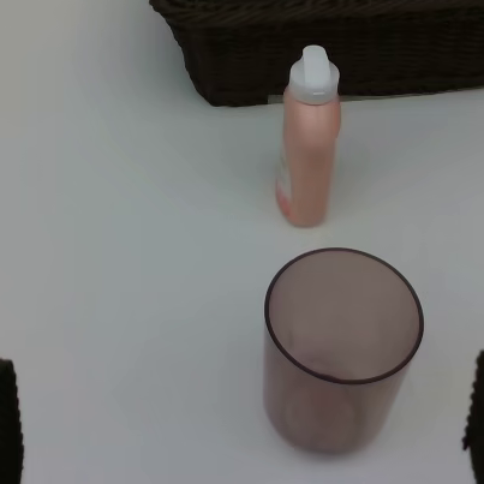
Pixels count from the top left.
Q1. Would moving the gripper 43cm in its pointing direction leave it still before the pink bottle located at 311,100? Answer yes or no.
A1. No

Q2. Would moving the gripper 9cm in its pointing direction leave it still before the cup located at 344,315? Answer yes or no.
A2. Yes

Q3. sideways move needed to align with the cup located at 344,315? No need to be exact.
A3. 6cm right.

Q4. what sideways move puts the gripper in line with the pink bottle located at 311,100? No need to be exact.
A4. 5cm right, more or less.

